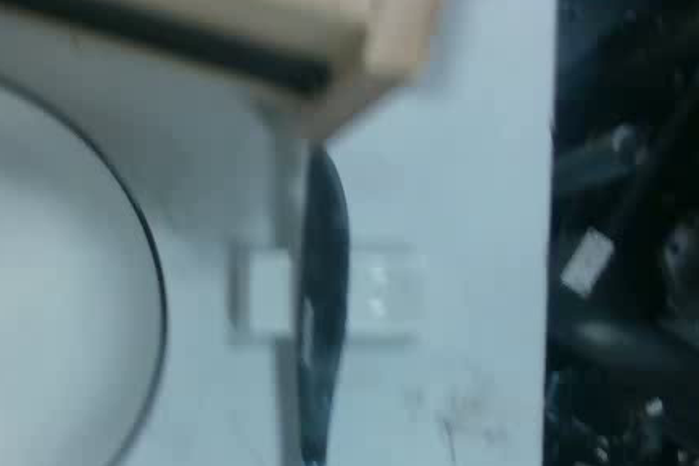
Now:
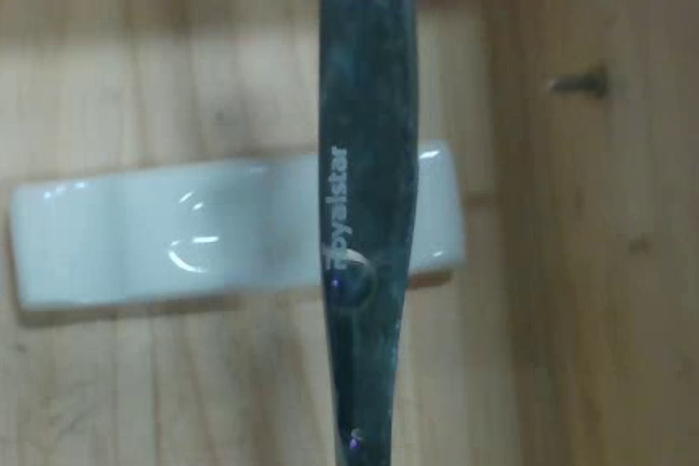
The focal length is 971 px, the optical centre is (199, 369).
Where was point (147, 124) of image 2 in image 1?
out of view
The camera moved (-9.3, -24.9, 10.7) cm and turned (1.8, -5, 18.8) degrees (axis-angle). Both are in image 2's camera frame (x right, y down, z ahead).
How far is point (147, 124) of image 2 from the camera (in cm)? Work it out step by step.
In image 1: out of view, so can't triangulate
Estimated depth ≈ 25.0 cm
